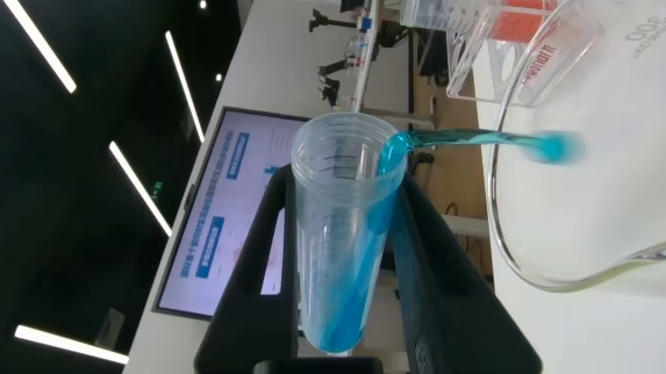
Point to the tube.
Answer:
(342, 237)

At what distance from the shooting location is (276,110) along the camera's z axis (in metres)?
3.804

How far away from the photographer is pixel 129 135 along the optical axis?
13.713 feet

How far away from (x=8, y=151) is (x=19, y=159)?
0.103m

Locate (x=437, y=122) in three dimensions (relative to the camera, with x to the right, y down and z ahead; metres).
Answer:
(0.858, -0.530, 3.161)

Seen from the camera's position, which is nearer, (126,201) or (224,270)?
(224,270)

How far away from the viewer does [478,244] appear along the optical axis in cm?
206.5

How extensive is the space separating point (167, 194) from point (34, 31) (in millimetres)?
2314

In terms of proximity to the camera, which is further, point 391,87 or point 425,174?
point 391,87

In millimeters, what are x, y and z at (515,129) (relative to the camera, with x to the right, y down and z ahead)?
(163, -51, 346)

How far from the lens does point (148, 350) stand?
8.674 ft

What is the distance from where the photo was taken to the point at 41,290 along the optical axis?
343.6 centimetres

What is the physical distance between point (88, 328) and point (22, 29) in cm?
301.7

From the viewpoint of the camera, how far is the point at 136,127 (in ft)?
13.943

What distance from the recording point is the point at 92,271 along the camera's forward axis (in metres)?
3.910

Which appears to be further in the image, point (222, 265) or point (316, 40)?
point (316, 40)

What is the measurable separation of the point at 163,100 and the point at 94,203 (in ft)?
4.930

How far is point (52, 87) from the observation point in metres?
3.364
